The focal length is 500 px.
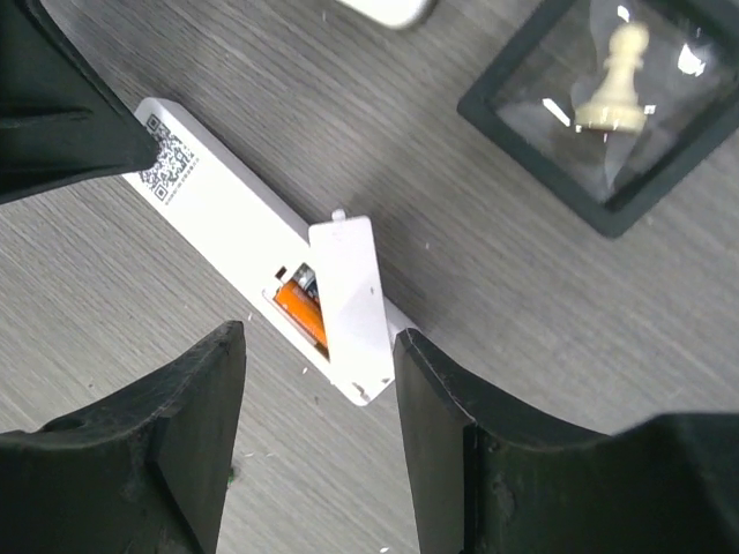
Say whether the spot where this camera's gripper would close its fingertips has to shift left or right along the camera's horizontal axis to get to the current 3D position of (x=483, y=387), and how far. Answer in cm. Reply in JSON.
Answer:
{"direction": "right", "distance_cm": 3.7}

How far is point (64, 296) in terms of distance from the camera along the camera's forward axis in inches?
9.60

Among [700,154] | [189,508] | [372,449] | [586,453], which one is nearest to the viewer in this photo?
[586,453]

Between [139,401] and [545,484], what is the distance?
6.6cm

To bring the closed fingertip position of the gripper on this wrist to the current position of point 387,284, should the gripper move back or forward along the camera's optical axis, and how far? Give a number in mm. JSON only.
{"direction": "forward", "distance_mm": 60}

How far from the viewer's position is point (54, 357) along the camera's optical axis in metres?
0.254

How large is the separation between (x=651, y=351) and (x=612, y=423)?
0.106 ft

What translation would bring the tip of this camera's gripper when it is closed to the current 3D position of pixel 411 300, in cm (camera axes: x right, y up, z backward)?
(3.2, 0.8, -5.9)

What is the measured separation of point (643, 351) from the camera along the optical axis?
194 millimetres

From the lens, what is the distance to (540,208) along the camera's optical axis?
19.0 centimetres

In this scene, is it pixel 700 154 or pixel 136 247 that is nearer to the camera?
pixel 700 154

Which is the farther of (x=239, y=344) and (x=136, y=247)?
(x=136, y=247)

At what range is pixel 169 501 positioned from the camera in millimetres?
74

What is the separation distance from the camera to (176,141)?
19.1 centimetres

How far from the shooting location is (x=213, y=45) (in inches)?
7.92

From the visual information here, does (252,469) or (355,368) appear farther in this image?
(252,469)

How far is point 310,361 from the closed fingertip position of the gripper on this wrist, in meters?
0.078

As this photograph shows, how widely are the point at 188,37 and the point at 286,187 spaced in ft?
0.246

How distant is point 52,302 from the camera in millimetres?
246

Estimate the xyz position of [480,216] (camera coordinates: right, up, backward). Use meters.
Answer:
(0.042, 0.023, -0.195)

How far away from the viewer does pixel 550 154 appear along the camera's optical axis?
0.587 feet

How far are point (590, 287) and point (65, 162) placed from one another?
7.67 inches

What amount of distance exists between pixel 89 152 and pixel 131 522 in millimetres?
150

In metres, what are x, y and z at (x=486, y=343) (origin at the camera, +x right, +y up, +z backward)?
(0.047, -0.027, -0.205)

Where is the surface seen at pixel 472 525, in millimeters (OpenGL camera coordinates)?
(14, -35, -70)

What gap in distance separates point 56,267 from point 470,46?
0.718ft

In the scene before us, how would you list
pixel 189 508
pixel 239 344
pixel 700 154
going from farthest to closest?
pixel 700 154
pixel 239 344
pixel 189 508
